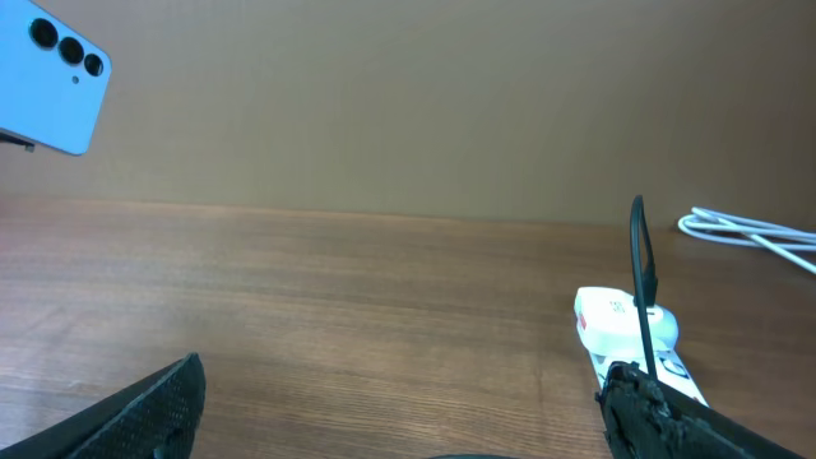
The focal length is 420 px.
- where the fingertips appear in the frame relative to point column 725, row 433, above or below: Above.
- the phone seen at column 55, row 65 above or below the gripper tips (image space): Above.
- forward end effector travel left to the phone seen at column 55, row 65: 17.6 centimetres.
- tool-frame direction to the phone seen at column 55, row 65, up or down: Up.
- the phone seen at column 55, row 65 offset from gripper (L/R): Left 19.9 centimetres.
